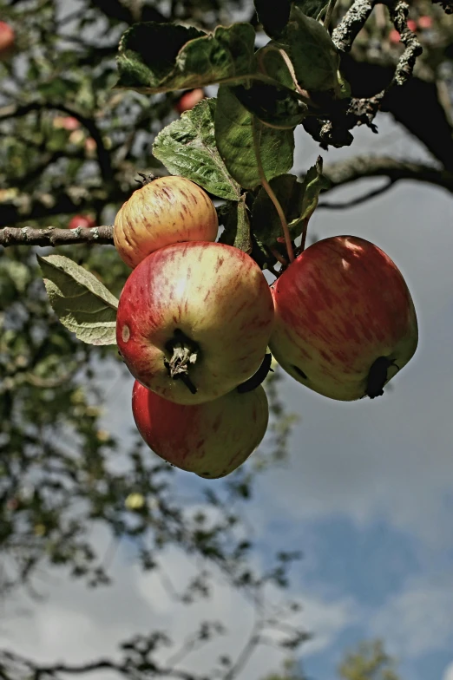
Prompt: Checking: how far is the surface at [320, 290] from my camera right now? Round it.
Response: 47 cm.

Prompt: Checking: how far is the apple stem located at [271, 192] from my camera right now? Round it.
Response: 46 cm.

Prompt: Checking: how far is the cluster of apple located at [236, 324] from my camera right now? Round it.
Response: 44 cm.

